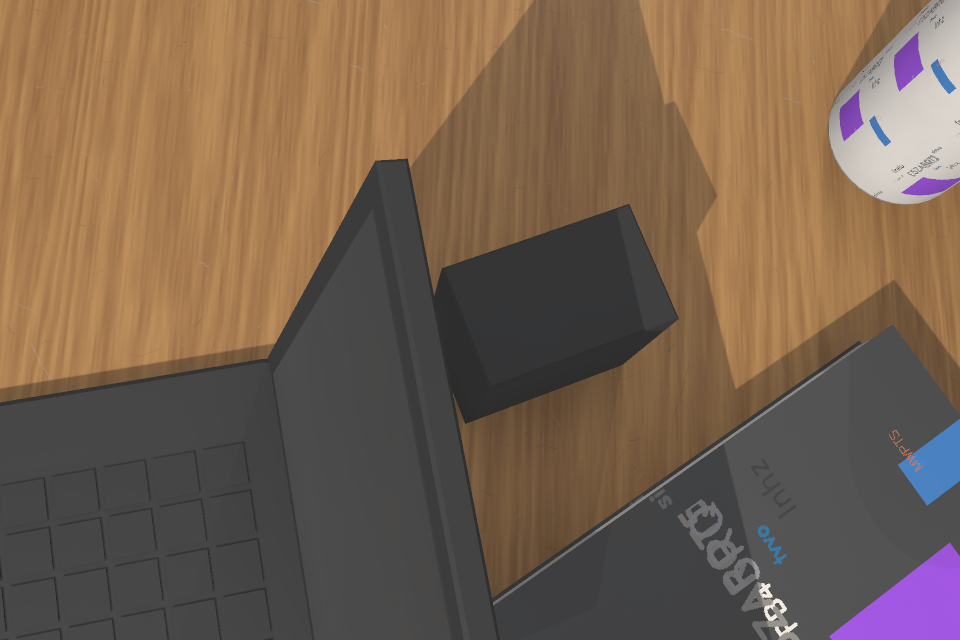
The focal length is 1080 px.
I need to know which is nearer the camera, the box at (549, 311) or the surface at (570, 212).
box at (549, 311)
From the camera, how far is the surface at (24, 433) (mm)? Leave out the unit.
420
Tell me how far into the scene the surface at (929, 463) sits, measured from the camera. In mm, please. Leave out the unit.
437
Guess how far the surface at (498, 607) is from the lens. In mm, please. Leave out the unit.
405
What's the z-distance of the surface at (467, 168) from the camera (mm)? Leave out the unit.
479
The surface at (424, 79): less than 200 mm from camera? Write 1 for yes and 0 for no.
0
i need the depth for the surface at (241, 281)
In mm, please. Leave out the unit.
456
